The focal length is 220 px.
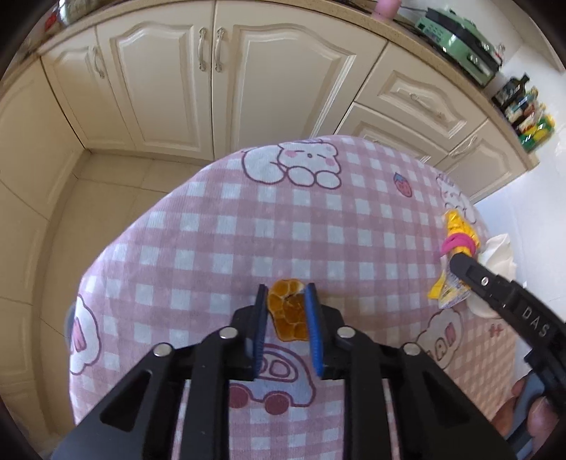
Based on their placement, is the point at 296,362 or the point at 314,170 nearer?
the point at 296,362

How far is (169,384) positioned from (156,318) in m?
0.061

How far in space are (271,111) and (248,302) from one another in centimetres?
61.7

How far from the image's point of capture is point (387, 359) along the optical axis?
6.6cm

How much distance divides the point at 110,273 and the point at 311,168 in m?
0.160

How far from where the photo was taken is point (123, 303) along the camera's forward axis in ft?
0.327

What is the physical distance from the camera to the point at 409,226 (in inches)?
6.38

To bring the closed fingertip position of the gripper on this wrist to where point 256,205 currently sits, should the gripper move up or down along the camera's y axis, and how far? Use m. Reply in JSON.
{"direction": "up", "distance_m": 0.054}

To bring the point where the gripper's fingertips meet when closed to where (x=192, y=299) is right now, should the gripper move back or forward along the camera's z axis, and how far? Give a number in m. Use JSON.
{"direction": "back", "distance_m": 0.018}

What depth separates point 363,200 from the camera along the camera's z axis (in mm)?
159

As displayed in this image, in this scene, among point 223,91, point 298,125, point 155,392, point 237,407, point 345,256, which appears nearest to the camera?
point 155,392

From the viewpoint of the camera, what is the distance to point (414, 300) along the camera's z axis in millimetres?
143

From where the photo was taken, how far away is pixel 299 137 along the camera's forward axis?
66.9 cm

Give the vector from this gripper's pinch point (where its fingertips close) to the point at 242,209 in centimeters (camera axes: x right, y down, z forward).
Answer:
(-2.7, -5.1, 0.5)

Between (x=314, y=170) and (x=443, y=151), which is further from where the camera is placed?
(x=443, y=151)

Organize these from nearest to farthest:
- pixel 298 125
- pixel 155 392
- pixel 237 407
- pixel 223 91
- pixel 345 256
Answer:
1. pixel 155 392
2. pixel 237 407
3. pixel 345 256
4. pixel 223 91
5. pixel 298 125

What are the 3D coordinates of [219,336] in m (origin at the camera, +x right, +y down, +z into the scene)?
(-0.026, 0.040, 0.076)

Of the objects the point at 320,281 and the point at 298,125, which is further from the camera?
the point at 298,125

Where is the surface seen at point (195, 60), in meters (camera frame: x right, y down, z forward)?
(-0.240, -0.467, 0.403)

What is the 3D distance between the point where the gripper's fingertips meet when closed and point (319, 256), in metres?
0.032

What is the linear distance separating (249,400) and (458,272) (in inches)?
6.56

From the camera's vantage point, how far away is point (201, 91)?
50.9 cm

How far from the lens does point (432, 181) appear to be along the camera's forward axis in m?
0.193

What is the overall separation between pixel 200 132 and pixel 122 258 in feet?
2.373

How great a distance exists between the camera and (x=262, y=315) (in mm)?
96

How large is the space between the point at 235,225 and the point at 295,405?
4.75 inches

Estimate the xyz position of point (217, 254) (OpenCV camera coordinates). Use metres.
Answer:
(-0.040, 0.011, 0.124)
